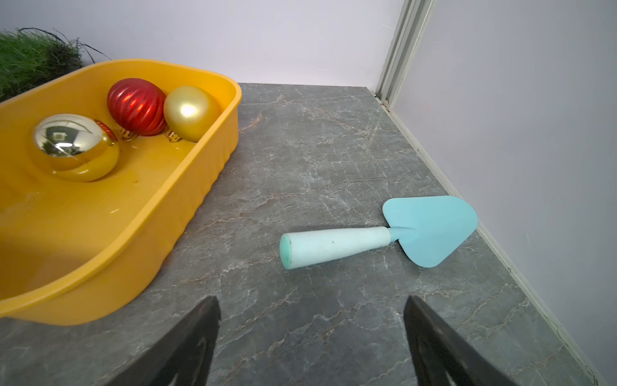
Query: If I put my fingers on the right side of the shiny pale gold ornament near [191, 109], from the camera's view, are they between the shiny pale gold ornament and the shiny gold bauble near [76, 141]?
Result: No
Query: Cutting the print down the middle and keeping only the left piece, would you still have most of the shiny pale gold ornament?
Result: Yes
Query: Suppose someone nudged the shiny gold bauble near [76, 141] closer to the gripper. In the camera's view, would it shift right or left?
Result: Right
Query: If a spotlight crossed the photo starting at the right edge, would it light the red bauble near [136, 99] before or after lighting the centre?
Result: After
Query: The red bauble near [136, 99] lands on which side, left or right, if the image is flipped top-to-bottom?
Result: Left
